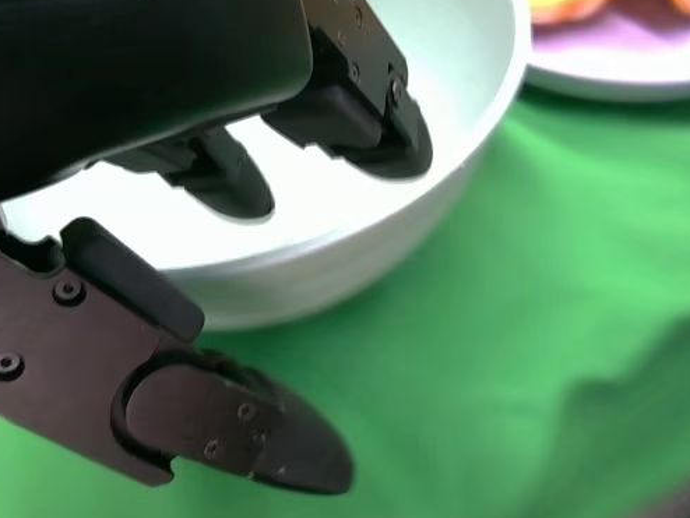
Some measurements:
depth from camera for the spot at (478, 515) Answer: Close to 0.170 m.
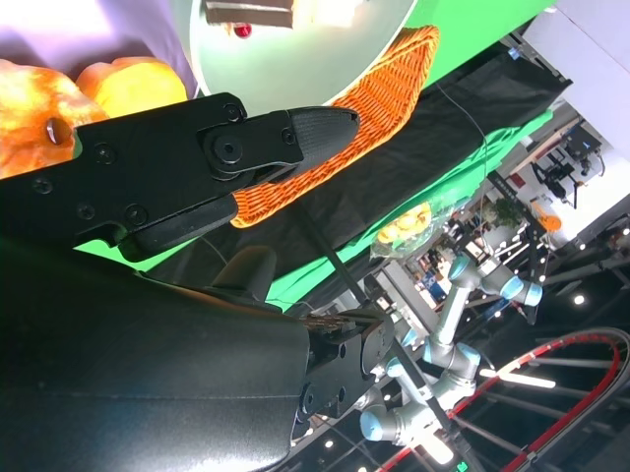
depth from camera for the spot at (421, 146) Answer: Close to 1.048 m.
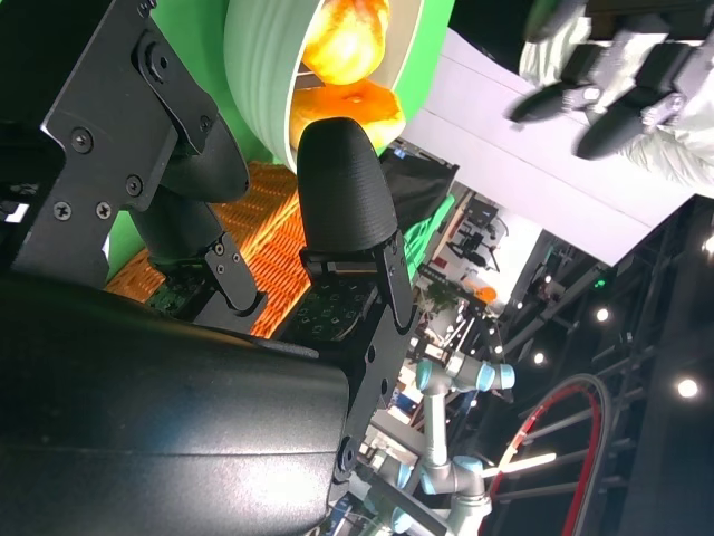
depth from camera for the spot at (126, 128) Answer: Close to 0.067 m.
